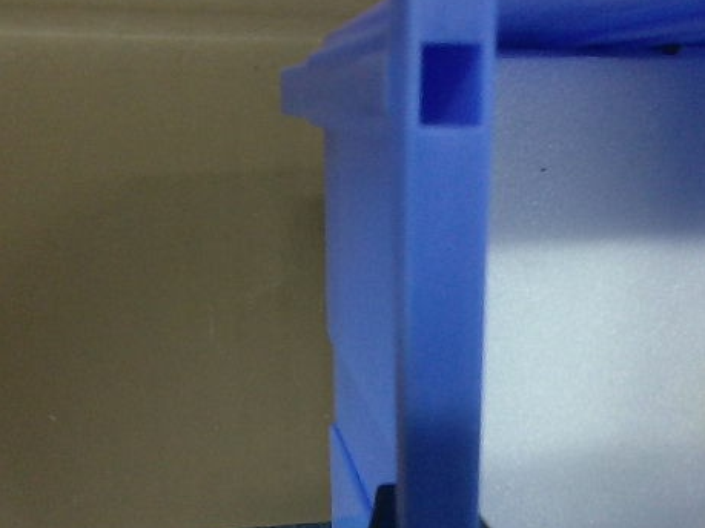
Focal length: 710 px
Q: Of the point at (556, 237) and the point at (264, 54), which lies nearer to the camera?
A: the point at (556, 237)
Q: For the log: distance between the point at (630, 125) and the point at (412, 232), in centimetres?
A: 15.4 centimetres
Q: Which has more distance from the camera: the point at (287, 174) or the point at (595, 386)?
A: the point at (287, 174)
Q: Distance of the point at (162, 465) relative to the point at (556, 237), in centimetres?
A: 21.4 centimetres
Q: Which is nearer to the camera, would you say: the point at (162, 465) or the point at (412, 232)?
A: the point at (412, 232)
Q: Give me the depth of the point at (630, 125). Give it in centimetres.
A: 22.4 centimetres
